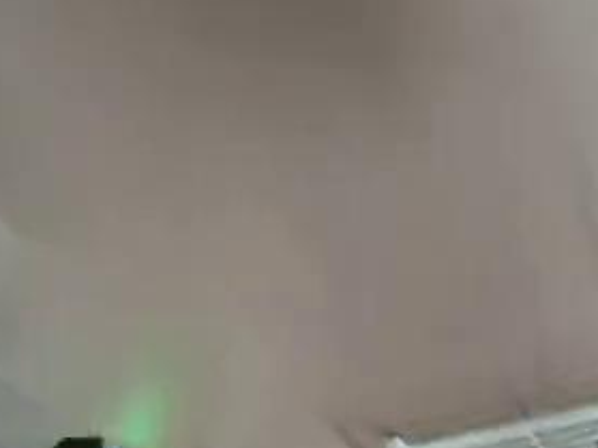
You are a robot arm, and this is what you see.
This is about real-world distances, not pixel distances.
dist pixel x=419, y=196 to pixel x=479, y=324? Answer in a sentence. The vector from pixel x=419, y=196 to pixel x=479, y=324 has a length of 0.173 m.
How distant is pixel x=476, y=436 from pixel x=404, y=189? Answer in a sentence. The vector from pixel x=404, y=189 to pixel x=476, y=436 has a length of 0.373 m.
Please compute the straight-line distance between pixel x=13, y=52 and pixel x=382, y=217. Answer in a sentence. The vector from pixel x=13, y=52 to pixel x=382, y=217 has a length of 0.297 m.
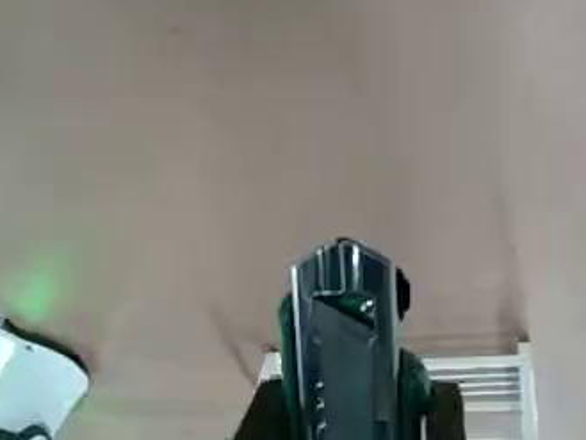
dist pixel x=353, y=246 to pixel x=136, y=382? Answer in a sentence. The vector from pixel x=353, y=246 to pixel x=136, y=382 has a length of 0.849 m.
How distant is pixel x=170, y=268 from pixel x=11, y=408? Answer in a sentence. The vector from pixel x=11, y=408 to pixel x=170, y=268 has a length of 0.255 m.
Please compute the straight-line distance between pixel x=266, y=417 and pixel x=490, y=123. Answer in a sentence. The vector from pixel x=266, y=417 to pixel x=490, y=123 has a length of 0.453 m.
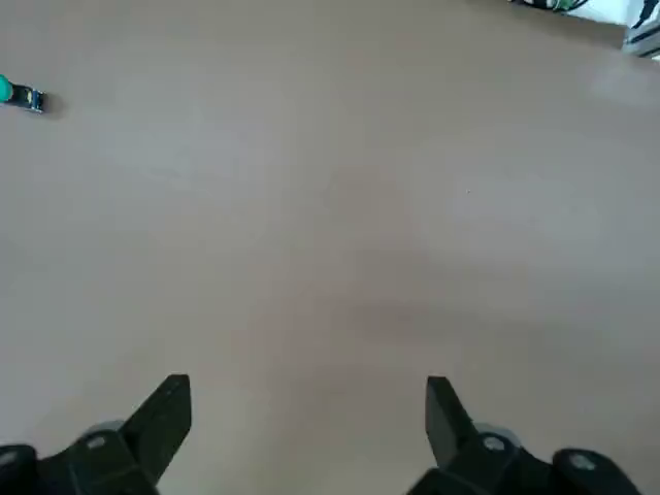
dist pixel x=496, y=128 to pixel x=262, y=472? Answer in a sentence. The vector from pixel x=496, y=128 to pixel x=262, y=472 has a length of 0.690 m.
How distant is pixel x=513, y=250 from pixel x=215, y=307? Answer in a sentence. The vector from pixel x=215, y=307 to pixel x=513, y=250 has a length of 0.496 m.
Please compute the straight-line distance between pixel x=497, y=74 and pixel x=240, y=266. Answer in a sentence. The vector from pixel x=497, y=74 to pixel x=240, y=266 has a length of 0.502 m.
